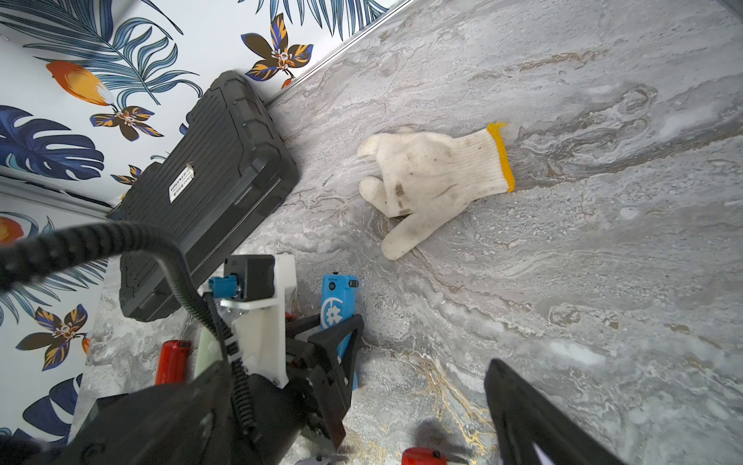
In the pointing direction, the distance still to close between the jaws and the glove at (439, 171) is 21.6 centimeters.
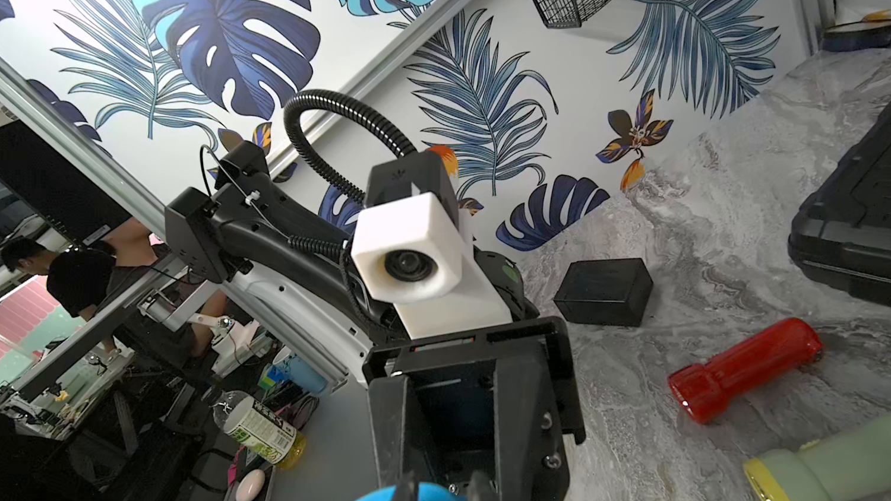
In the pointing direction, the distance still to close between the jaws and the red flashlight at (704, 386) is 22.1 centimeters.
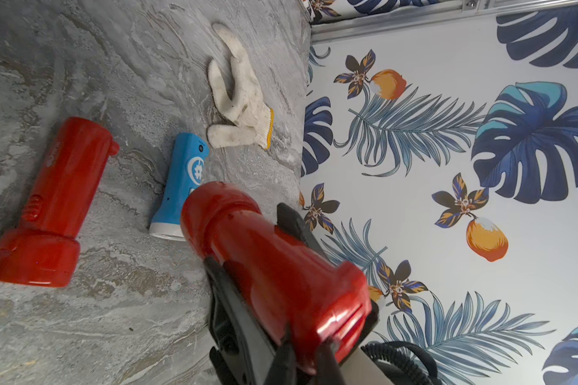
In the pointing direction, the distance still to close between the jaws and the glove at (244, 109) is 36.4 centimeters.
